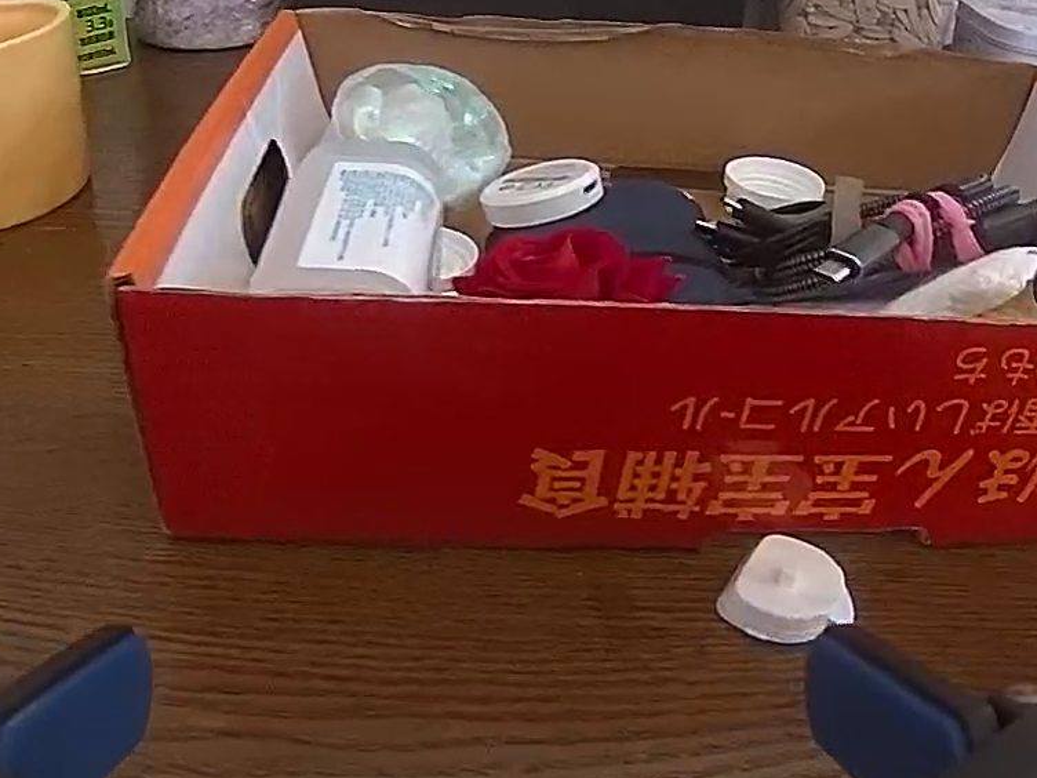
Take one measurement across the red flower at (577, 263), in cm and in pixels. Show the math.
Physical size ≈ 4.7 cm
Opposite edges: (479, 261), (671, 266)
Apparent size = √((671 − 479)² + (266 − 261)²) = 192 px
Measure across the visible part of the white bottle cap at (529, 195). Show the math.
Physical size ≈ 4.1 cm
Opposite edges: (482, 206), (603, 179)
Apparent size = √((603 − 482)² + (206 − 179)²) = 124 px
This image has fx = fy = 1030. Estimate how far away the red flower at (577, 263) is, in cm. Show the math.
Distance from the camera = focal length × physical size ÷ apparent size = 1030 × 4.7 ÷ 192 = 25.2 cm
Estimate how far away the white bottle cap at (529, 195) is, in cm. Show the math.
Distance from the camera = focal length × physical size ÷ apparent size = 1030 × 4.1 ÷ 124 = 34.1 cm
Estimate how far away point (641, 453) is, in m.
0.225
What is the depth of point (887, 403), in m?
0.217
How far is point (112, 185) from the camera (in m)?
0.422
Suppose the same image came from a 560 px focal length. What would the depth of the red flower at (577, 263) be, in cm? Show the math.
Distance from the camera = focal length × physical size ÷ apparent size = 560 × 4.7 ÷ 192 = 13.7 cm
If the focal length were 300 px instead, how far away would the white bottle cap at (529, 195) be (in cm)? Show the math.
Distance from the camera = focal length × physical size ÷ apparent size = 300 × 4.1 ÷ 124 = 9.9 cm
